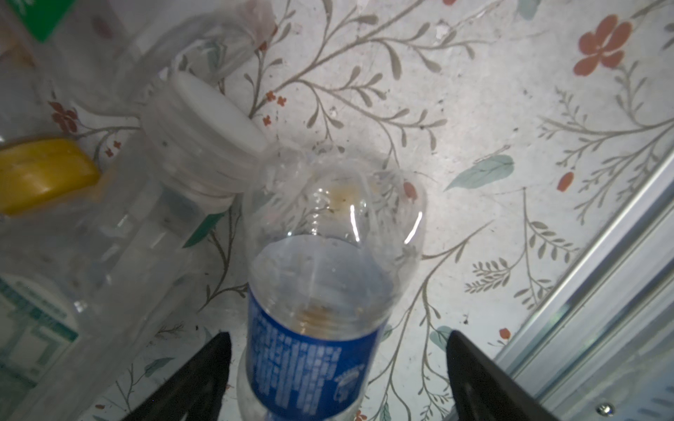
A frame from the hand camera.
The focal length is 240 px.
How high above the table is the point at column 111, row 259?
About 5.0 centimetres
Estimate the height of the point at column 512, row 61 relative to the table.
About 0.0 centimetres
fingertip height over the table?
About 4.3 centimetres
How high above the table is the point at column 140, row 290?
About 4.8 centimetres
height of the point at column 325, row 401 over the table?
About 6.1 centimetres
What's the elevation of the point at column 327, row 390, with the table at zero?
About 6.0 centimetres
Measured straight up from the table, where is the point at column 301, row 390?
About 6.1 centimetres
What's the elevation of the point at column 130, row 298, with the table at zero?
About 5.0 centimetres
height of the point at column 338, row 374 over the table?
About 5.9 centimetres
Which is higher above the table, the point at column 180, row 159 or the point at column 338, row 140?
The point at column 180, row 159
